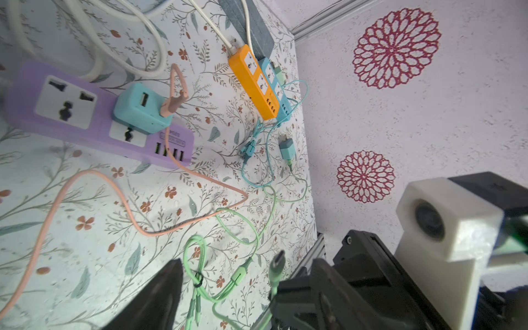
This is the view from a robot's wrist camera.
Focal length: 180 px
<question>If a scanner moves across this frame right to left, which of the orange power strip located at 246,69 or the teal adapter located at 138,106 gets scanned earlier?</question>
<answer>The orange power strip.</answer>
<question>If a pointer landed on the teal adapter located at 138,106 when it was meant for the orange power strip located at 246,69, which direction would correct it, right or left?</question>
<answer>Right.</answer>
<question>If the left and right halves of the photo were swapped, would the purple power strip located at 59,107 end up in the left half?</question>
<answer>No.</answer>
